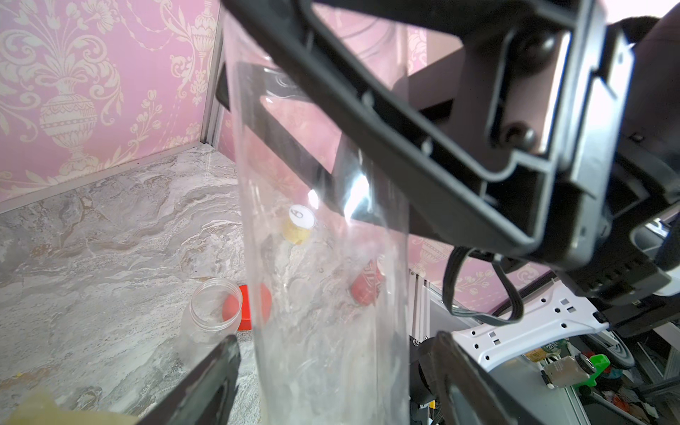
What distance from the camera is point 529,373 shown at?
2.208 ft

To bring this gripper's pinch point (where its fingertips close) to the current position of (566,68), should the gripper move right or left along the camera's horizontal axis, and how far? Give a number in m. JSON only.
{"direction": "right", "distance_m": 0.051}

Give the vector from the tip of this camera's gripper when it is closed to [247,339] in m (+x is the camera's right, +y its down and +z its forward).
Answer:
(-0.157, 0.162, 0.318)

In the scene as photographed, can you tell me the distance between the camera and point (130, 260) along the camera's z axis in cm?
41.6

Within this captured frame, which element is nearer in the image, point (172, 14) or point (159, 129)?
point (172, 14)

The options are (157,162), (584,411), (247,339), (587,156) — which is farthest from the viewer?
(584,411)

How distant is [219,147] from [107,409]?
64.1cm

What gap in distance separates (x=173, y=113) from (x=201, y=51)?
0.523 ft

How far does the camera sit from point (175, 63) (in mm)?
543

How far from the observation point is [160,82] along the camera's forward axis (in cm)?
53.6

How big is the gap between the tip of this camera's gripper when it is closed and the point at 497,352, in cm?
38.6

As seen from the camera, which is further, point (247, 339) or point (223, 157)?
point (223, 157)

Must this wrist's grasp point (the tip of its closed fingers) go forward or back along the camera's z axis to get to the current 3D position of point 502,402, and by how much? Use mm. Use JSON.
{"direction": "back", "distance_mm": 34}

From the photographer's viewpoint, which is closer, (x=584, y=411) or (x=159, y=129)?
(x=159, y=129)

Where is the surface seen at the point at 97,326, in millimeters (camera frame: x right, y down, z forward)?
(-341, 156, 339)

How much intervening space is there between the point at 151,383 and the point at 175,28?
61.1 centimetres

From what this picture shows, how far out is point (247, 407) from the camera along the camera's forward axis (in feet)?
1.152

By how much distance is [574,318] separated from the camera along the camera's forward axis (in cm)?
31.8

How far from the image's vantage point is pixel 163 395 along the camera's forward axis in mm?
321

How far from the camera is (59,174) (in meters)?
0.456

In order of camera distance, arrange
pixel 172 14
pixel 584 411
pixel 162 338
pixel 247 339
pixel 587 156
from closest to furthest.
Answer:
pixel 587 156
pixel 162 338
pixel 247 339
pixel 172 14
pixel 584 411

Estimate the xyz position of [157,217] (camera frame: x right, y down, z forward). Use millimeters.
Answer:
(-372, 18, 491)

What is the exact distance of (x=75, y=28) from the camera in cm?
36.8

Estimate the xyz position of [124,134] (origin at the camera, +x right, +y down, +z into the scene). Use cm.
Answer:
(-47.1, -15.4, 52.7)

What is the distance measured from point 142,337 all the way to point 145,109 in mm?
456

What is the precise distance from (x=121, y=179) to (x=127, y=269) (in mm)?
218

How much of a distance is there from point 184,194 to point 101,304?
10.37 inches
